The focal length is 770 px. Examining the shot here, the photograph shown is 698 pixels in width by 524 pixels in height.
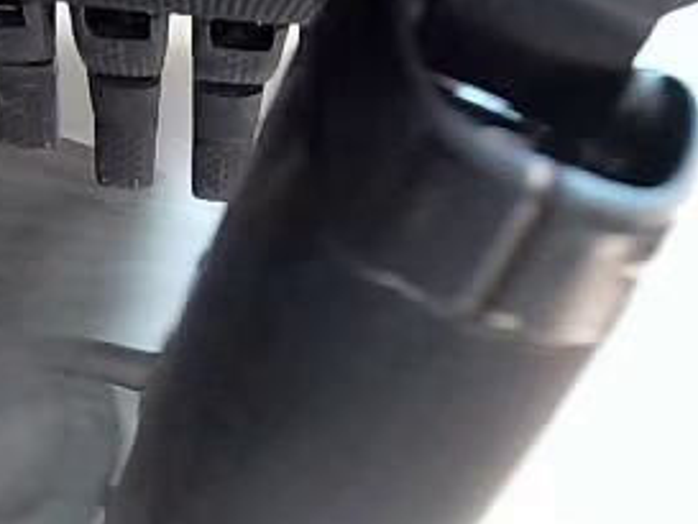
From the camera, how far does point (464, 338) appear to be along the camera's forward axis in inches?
2.35

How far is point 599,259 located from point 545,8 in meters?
0.02

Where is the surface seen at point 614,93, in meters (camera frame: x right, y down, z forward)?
(0.021, -0.013, 0.063)

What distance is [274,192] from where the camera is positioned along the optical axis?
6.4 centimetres

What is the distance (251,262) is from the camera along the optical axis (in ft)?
0.21

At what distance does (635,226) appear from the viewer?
0.181 feet

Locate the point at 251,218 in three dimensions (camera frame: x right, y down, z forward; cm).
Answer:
(-0.8, -0.4, 6.6)

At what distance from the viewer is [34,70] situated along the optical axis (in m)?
0.13

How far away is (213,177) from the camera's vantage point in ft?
0.57

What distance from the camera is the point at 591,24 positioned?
5.7 centimetres

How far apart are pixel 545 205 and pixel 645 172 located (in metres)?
0.01

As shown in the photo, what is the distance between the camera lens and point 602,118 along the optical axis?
6.4cm

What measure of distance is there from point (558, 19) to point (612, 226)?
0.01 meters

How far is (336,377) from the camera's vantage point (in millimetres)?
64

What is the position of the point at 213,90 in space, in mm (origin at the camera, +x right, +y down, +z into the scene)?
(-25, -32, 142)

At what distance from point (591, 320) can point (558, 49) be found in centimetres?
2.0

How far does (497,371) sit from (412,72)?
24 mm
